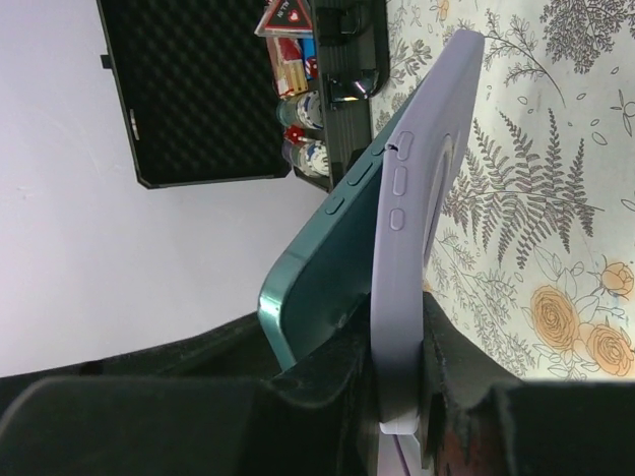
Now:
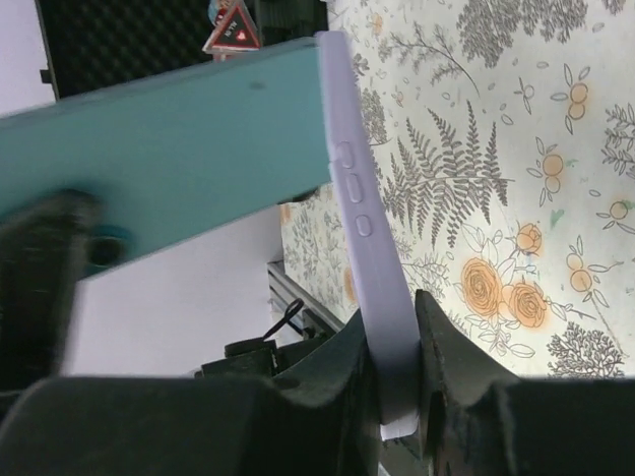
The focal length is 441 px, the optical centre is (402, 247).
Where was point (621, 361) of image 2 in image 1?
out of view
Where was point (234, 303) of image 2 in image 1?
hidden
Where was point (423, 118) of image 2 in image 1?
[493, 121]
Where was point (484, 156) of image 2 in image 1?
[566, 175]
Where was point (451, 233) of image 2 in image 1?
[521, 253]
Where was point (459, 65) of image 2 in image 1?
[541, 66]
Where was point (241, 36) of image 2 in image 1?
[293, 16]
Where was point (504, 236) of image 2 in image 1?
[586, 270]
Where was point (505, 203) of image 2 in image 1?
[590, 234]
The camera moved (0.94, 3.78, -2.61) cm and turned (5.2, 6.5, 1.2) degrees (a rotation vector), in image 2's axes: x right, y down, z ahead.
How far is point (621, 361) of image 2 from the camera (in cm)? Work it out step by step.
In image 1: out of view, so can't triangulate
Depth ~ 20.9 cm
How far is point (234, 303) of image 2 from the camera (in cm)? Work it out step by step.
In image 1: hidden, so can't triangulate
Depth ~ 78.5 cm
